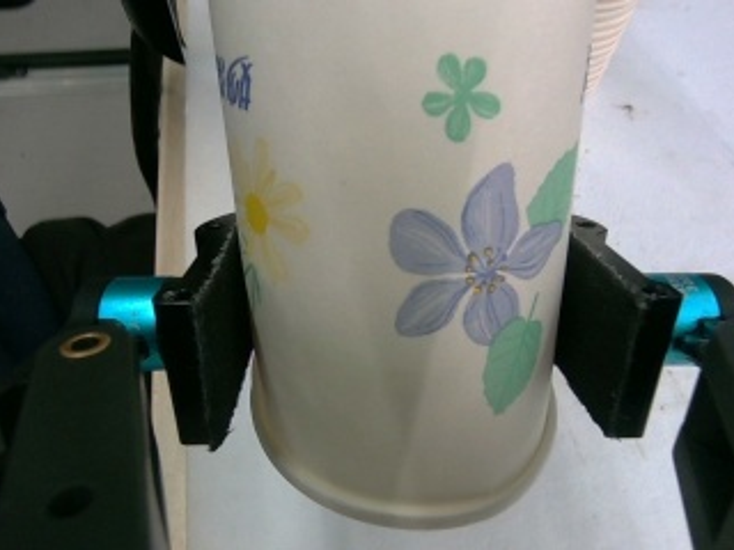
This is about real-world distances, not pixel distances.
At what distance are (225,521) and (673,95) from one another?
1.106 ft

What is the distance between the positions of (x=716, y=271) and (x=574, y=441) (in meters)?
0.116

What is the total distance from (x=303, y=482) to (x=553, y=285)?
57 millimetres

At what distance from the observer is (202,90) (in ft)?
0.970

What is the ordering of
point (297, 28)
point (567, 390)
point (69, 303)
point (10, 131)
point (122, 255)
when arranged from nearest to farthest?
1. point (297, 28)
2. point (567, 390)
3. point (69, 303)
4. point (122, 255)
5. point (10, 131)

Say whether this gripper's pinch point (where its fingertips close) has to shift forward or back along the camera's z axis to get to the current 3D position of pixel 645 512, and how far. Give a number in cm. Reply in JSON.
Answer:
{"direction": "forward", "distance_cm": 6.2}

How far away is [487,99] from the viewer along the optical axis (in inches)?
2.60

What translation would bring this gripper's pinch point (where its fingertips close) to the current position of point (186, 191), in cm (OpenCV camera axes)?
(-9.8, -4.9, 13.9)

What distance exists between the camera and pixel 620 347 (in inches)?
3.20

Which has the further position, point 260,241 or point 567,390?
point 567,390

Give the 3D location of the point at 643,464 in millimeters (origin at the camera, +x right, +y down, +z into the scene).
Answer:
(101, 69, 184)

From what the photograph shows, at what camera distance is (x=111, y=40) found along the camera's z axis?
132.1 cm

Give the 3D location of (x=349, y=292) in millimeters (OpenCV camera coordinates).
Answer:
(-3, 3, 76)

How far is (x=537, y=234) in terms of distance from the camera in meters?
0.078

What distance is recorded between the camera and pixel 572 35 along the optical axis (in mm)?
69

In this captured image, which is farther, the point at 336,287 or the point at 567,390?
the point at 567,390

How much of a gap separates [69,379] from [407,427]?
0.164 feet

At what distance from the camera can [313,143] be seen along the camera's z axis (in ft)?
0.227

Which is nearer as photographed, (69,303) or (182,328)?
(182,328)

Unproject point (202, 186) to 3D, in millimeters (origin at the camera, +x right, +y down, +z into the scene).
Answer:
(-84, -45, 253)

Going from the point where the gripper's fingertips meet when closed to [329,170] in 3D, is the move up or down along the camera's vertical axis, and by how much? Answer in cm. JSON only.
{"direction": "up", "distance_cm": 2.1}

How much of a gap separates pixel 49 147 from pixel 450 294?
4.314ft

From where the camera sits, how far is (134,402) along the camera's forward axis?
59mm

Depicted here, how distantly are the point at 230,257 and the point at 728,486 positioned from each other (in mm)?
84

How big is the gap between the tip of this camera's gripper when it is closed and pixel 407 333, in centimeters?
3.6

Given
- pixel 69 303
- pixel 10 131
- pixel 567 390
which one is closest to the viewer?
pixel 567 390

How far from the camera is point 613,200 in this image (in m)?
0.257
